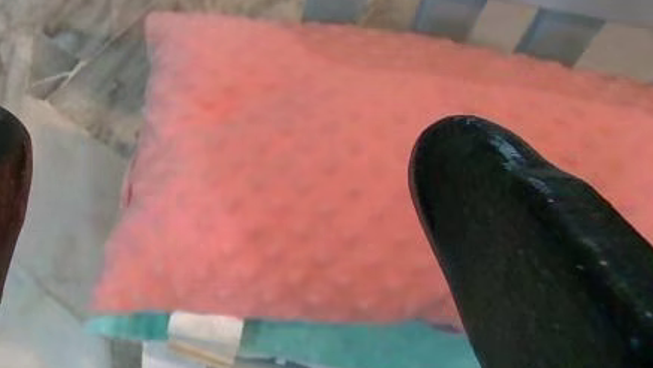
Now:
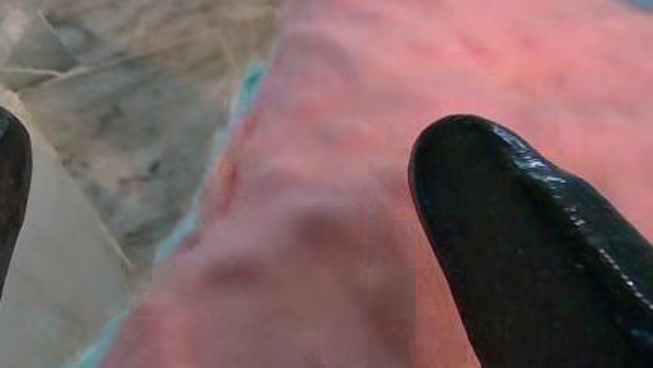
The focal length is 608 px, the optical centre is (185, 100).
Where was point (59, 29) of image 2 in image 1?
[56, 38]
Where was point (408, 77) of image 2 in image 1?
[183, 139]
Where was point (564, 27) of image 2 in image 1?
[266, 66]
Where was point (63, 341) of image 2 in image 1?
hidden
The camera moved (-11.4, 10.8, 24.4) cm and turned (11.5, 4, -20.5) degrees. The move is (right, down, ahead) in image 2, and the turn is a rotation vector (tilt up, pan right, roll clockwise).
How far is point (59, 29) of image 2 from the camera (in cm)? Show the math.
In image 1: (56, 38)
Lens distortion: small
With the camera's turn undone = (56, 38) rotated by (-11.5, -4, 20.5) degrees = (22, 109)
Disparity in y = 109 - 29 = 80 px
Pixels from centre = 109 - 100 = 9 px
Depth = (focal length × move down - pixels from centre × move ahead) / disparity = (608 × 10.8 - 9 × 24.4) / 80 = (6566.4 - 219.6) / 80 = 6346.8 / 80 = 79.3 cm
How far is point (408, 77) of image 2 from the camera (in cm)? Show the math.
In image 1: (183, 139)
Lens distortion: small
With the camera's turn undone = (183, 139) rotated by (-11.5, -4, 20.5) degrees = (104, 252)
Disparity in x = 104 - 408 = -304 px
Pixels from centre = 104 - 185 = -81 px
Depth = (focal length × move right - pixels from centre × move ahead) / disparity = (608 × (-11.4) - (-81) × 24.4) / (-304) = (-6931.2 - (-1976.4)) / (-304) = -4954.8 / (-304) = 16.3 cm
